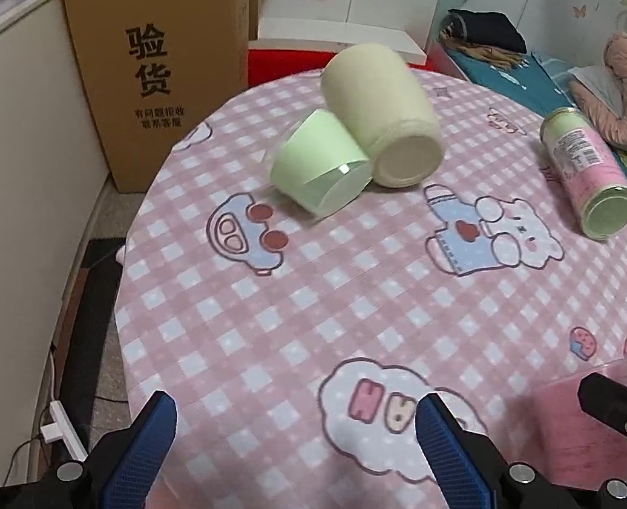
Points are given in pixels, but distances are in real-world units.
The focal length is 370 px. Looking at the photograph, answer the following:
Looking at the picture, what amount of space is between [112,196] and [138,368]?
1.202 meters

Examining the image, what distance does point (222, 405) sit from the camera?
0.559 feet

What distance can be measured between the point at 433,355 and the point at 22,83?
0.928 meters

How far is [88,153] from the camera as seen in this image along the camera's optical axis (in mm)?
965

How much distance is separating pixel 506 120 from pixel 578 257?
0.204m

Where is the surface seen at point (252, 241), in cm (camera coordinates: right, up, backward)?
(-3.8, 0.9, -23.4)

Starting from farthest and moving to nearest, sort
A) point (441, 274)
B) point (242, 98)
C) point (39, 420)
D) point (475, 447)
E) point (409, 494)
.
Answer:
point (39, 420) → point (242, 98) → point (441, 274) → point (409, 494) → point (475, 447)

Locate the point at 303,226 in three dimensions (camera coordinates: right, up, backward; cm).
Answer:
(-0.6, 1.8, -24.6)

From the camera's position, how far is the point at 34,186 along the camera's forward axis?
70.0cm

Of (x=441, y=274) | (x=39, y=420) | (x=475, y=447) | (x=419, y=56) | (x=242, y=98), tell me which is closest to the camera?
(x=475, y=447)

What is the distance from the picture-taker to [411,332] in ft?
0.682

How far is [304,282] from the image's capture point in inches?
8.65

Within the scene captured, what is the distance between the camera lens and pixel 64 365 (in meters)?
0.812

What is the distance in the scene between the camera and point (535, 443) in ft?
0.562

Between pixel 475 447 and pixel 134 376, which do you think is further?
pixel 134 376

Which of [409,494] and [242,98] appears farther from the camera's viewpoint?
[242,98]

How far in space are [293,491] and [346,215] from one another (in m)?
0.178

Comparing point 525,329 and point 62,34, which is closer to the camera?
point 525,329

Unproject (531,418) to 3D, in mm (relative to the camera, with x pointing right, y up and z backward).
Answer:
(133, -94, -181)

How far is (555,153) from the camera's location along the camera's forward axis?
315 mm

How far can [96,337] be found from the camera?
34.53 inches

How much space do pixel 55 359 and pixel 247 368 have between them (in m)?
0.913

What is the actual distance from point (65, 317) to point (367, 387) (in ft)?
3.276
